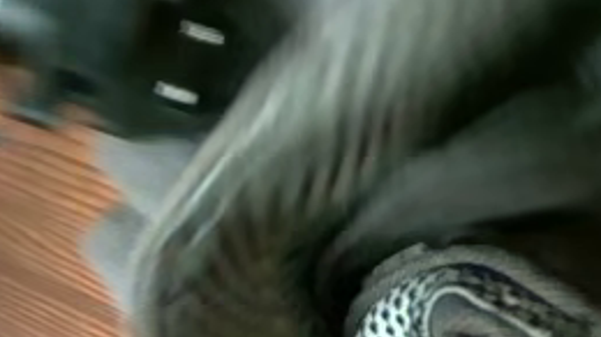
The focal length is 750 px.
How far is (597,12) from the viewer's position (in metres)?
0.22

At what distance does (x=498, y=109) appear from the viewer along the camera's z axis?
230mm

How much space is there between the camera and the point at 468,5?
231mm

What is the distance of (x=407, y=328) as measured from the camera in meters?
0.09

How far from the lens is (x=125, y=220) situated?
334mm

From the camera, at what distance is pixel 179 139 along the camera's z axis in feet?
0.80

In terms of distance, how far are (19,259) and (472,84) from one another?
0.26m

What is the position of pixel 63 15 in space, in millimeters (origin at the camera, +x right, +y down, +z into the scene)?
(-64, -42, 207)

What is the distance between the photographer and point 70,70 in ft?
0.70

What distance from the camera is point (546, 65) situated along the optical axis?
0.23 metres

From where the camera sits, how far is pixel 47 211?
371mm

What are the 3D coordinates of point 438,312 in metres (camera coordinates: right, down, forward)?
(0.017, 0.018, 0.092)

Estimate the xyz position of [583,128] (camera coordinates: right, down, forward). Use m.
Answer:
(0.086, -0.012, 0.221)
